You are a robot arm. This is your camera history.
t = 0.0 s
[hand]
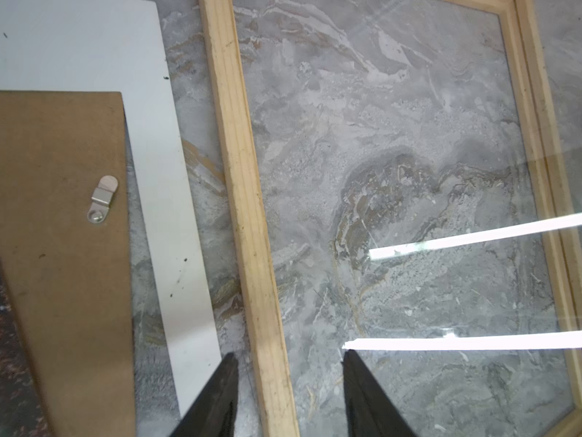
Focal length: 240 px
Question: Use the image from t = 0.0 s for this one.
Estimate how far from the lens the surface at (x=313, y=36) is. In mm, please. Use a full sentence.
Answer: Looking through the camera, the surface at (x=313, y=36) is about 182 millimeters away.

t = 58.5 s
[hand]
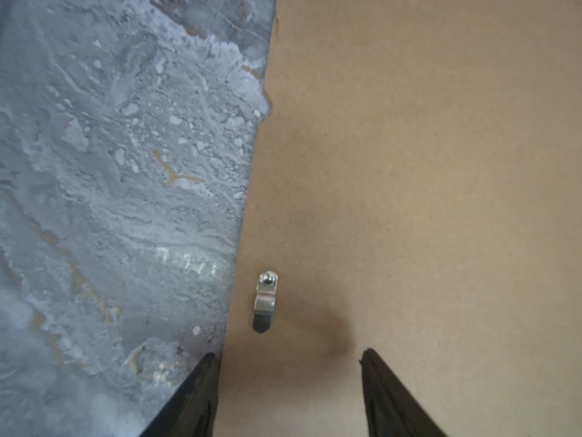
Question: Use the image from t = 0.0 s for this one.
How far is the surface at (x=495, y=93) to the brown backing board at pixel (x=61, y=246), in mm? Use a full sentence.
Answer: The distance from the surface at (x=495, y=93) to the brown backing board at pixel (x=61, y=246) is 372 millimeters.

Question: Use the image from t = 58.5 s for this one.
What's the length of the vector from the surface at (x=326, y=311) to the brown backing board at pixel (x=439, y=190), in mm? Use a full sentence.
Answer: The estimated distance from the brown backing board at pixel (x=439, y=190) to the surface at (x=326, y=311) is 69 millimeters.

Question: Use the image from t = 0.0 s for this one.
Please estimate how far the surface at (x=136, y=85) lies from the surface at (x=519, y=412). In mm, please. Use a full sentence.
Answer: The estimated distance from the surface at (x=519, y=412) to the surface at (x=136, y=85) is 380 millimeters.

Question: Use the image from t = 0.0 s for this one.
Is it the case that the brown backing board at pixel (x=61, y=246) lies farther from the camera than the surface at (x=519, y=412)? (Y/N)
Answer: N

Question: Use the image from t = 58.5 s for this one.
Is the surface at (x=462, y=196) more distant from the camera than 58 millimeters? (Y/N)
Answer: Y

